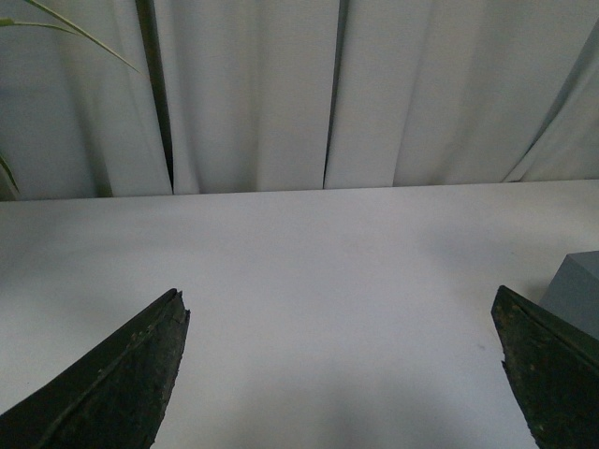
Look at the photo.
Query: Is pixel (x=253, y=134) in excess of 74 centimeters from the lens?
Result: No
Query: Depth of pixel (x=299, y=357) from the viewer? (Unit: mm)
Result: 317 millimeters
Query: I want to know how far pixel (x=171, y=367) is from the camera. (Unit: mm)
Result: 93 millimeters
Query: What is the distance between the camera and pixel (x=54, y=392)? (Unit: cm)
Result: 6 centimeters
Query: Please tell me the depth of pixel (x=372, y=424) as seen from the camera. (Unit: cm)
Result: 27 centimeters
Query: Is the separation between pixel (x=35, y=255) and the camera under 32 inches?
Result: Yes
